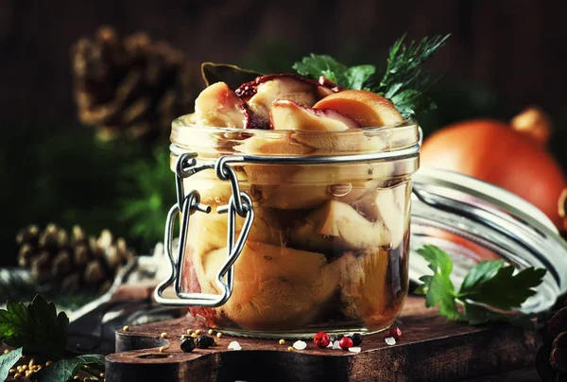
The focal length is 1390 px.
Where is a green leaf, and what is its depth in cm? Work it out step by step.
Location: (478, 289)
Edge pixels: (420, 279), (532, 295)
Size in the image = √((532 - 420)² + (295 - 279)²) = 113 px
Actual size ≈ 4.4 cm
Depth = focal length · actual size / size in the image = 1390 · 4.4 / 113 = 54.1 cm
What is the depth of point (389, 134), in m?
0.493
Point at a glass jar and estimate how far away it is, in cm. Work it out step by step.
Location: (292, 228)
Edge pixels: (167, 234), (407, 222)
Size in the image = √((407 - 167)² + (234 - 222)²) = 240 px
Actual size ≈ 8.4 cm
Depth = focal length · actual size / size in the image = 1390 · 8.4 / 240 = 48.6 cm
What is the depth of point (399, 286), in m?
0.511
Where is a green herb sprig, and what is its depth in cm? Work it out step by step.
Location: (386, 82)
Edge pixels: (294, 69), (428, 75)
Size in the image = √((428 - 294)² + (75 - 69)²) = 134 px
Actual size ≈ 5.2 cm
Depth = focal length · actual size / size in the image = 1390 · 5.2 / 134 = 53.9 cm
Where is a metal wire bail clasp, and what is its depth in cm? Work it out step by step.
Location: (186, 212)
Edge pixels: (194, 304), (218, 159)
Size in the image = √((218 - 194)² + (304 - 159)²) = 147 px
Actual size ≈ 5.1 cm
Depth = focal length · actual size / size in the image = 1390 · 5.1 / 147 = 48.2 cm
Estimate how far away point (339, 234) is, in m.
0.481
